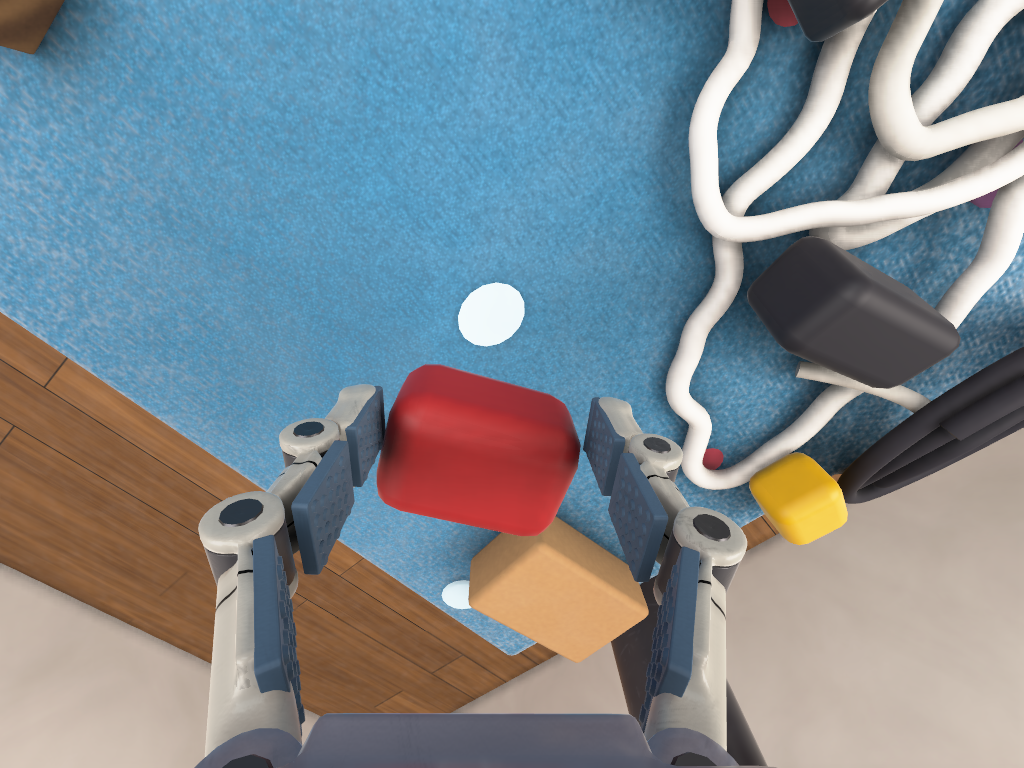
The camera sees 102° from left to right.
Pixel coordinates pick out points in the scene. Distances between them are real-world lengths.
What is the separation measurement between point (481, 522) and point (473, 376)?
0.177 ft

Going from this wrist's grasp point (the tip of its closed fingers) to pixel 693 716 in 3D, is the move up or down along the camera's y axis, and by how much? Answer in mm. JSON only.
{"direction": "down", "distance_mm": 34}

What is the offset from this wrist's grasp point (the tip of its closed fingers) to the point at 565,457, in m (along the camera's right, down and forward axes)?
(0.027, 0.007, 0.001)

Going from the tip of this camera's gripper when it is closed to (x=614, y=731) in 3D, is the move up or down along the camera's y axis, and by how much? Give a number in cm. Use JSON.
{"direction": "down", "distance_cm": 2.2}

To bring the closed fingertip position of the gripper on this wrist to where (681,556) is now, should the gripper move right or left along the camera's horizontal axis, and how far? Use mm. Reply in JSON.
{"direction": "right", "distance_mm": 43}

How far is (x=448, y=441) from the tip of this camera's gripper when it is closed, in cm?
1.3

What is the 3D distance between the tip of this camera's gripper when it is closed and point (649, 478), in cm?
5.5

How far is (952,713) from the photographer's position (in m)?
0.928

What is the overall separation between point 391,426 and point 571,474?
6.4 cm

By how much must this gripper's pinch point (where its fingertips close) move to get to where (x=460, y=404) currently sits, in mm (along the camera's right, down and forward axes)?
(-9, -11, -1)

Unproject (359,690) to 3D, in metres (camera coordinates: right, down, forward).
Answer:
(-0.653, 1.312, 1.763)

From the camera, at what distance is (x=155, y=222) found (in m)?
0.247

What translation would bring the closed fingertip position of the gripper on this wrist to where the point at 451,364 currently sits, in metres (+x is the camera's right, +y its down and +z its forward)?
(-0.035, -0.032, 0.155)

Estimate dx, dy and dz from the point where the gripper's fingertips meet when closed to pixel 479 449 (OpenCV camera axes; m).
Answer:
(-0.002, 0.003, -0.004)

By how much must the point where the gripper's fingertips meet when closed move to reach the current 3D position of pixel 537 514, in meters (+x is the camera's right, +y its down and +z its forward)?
(0.018, 0.029, 0.009)

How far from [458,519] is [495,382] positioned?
0.172 ft

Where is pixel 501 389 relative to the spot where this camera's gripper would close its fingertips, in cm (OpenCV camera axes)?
(0.4, -1.6, 1.8)

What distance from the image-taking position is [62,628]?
4.576ft

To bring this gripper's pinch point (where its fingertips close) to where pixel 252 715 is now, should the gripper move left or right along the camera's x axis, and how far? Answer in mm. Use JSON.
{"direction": "left", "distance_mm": 29}

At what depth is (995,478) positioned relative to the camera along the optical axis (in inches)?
45.63
